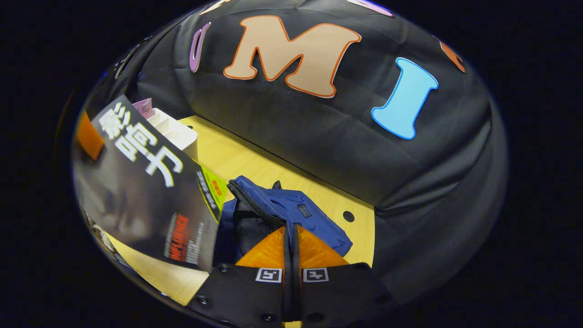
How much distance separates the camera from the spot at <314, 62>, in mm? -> 275mm
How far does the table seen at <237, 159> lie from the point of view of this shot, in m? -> 0.526m
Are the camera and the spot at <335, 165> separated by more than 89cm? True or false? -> False
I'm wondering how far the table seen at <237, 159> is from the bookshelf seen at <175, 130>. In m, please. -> 0.271m
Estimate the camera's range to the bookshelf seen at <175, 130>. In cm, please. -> 29.6cm
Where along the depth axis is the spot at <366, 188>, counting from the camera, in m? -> 0.471m
